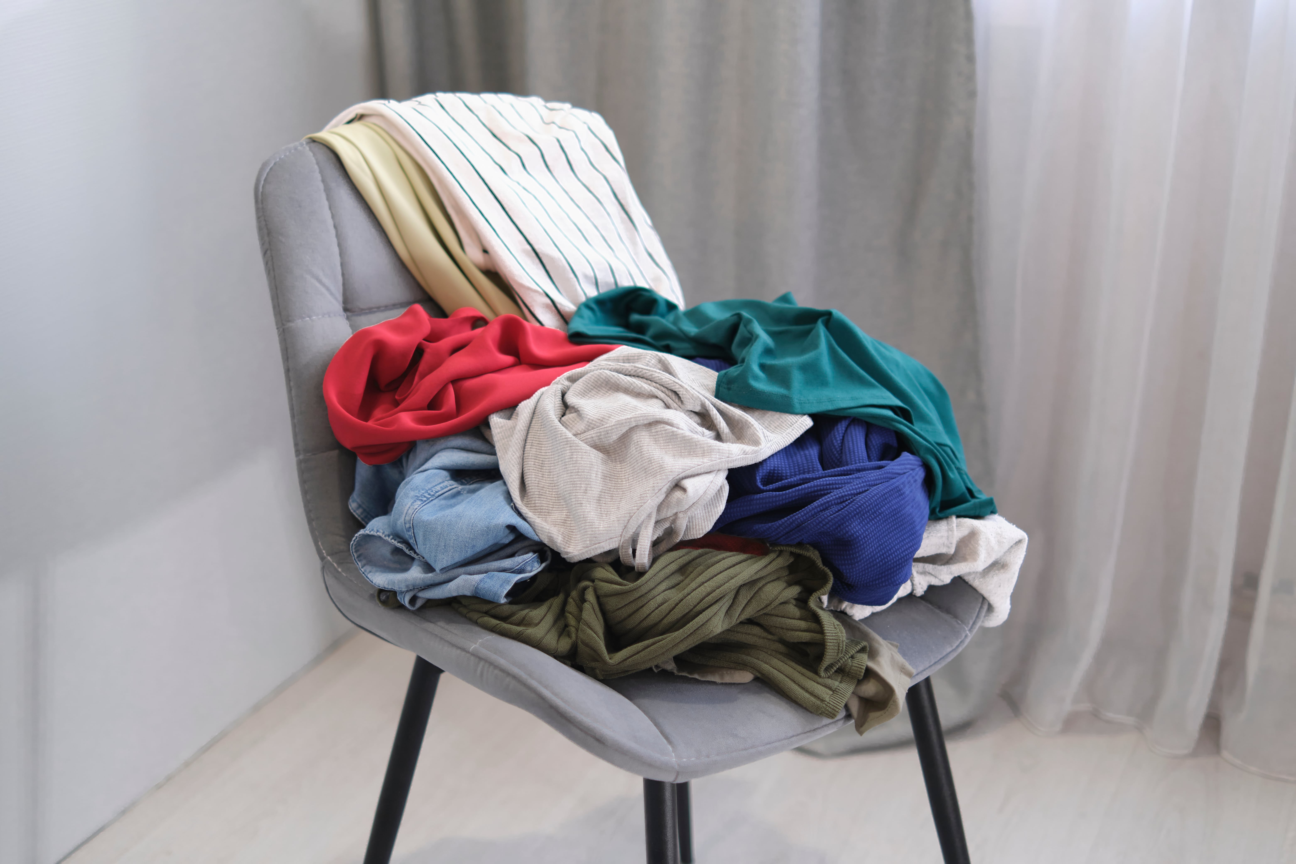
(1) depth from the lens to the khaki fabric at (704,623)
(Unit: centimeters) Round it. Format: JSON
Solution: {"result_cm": 81}
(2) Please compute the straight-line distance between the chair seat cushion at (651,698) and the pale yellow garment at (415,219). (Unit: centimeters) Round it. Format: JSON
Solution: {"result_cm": 51}
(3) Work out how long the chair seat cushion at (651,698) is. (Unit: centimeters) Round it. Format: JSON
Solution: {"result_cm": 43}
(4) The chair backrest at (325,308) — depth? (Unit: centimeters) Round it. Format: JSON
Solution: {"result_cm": 102}
